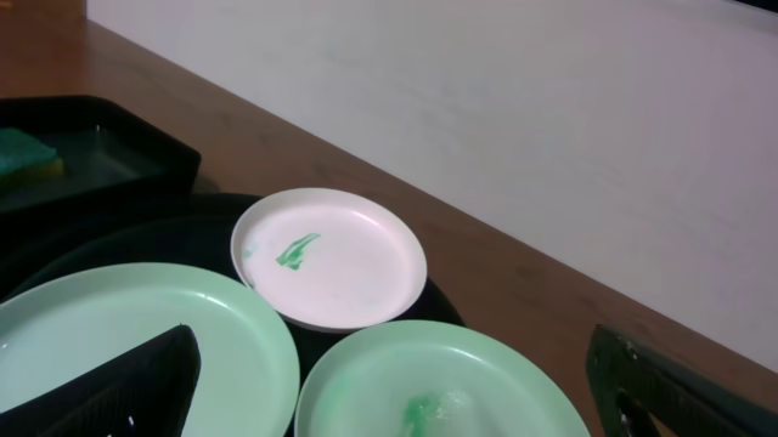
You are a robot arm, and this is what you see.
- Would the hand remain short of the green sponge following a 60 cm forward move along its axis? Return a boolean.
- false
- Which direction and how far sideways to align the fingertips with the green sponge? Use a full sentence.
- Measured left/right from the fingertips, the green sponge sits 31.6 cm left.
